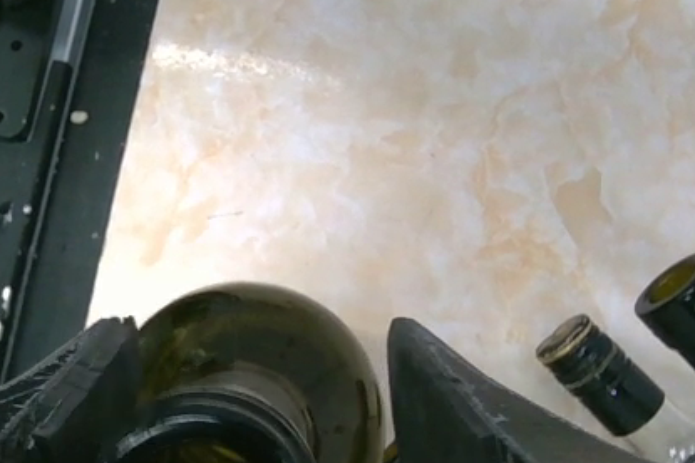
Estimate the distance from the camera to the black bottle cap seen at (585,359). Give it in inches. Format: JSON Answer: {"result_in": 12.0}
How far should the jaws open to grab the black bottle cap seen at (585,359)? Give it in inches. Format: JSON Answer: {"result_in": 1.1}
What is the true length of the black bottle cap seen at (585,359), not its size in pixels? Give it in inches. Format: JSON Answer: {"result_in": 2.1}
